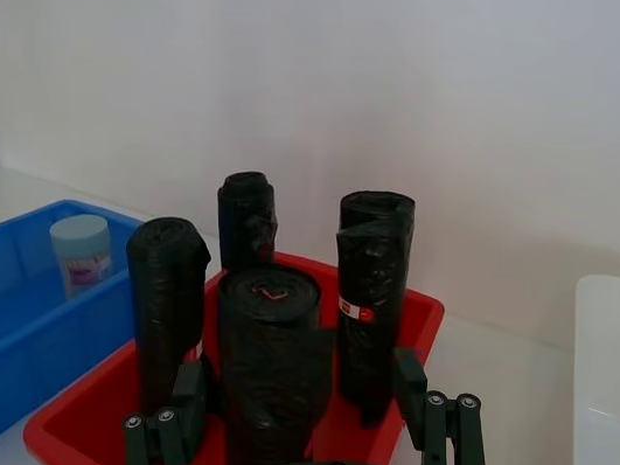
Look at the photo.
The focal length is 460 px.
Please report the distance between the lens and pixel (348,97). Give it in cm. A rough figure will do. Tell me briefly. Answer: The distance between the lens and pixel (348,97) is 43 centimetres.
What is the true 3D distance from pixel (288,459) to pixel (348,97) in cm? A rough figure will do. Tell me briefly. Answer: The 3D distance between pixel (288,459) and pixel (348,97) comes to 32 centimetres.
Length of the straight line joining pixel (237,42) and pixel (527,407) in cm? A rough figure will do. Tell me briefly. Answer: Pixel (527,407) lies at a distance from pixel (237,42) of about 42 centimetres.
Which is closer to where the photo was taken from, pixel (288,459) or pixel (110,345)? Tell me briefly. Answer: Of pixel (288,459) and pixel (110,345), nearest the camera position is pixel (288,459).
